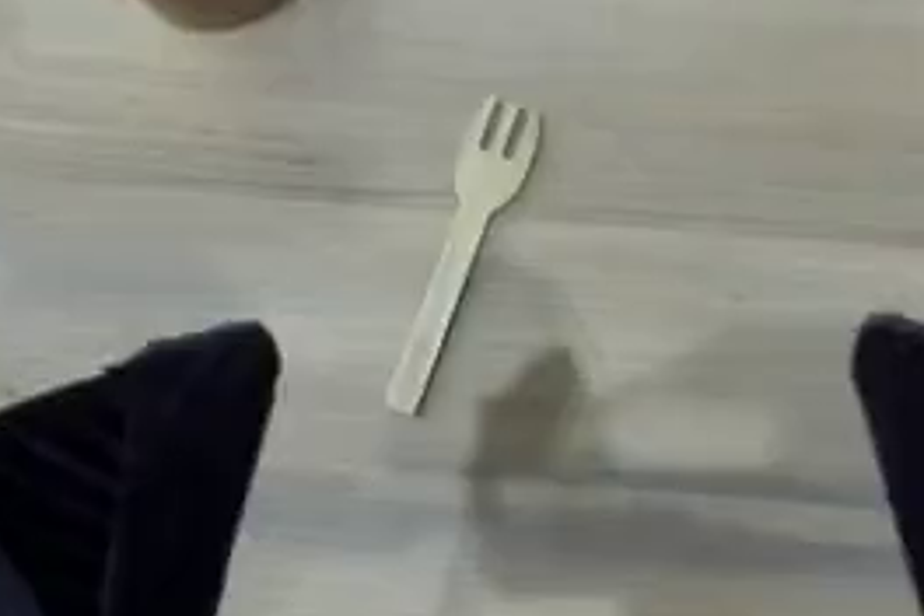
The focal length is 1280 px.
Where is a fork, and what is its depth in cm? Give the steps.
Pixel: (505, 131)
Edges: (386, 394), (520, 105)
Apparent span = sqrt((520 - 386)^2 + (394 - 105)^2) = 319 px
Physical span: about 10.9 cm
Distance from the camera = focal length * physical span / apparent span = 1280 * 10.9 / 319 = 43.7 cm
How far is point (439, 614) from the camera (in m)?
0.43
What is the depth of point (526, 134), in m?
0.44
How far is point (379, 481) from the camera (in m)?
0.43
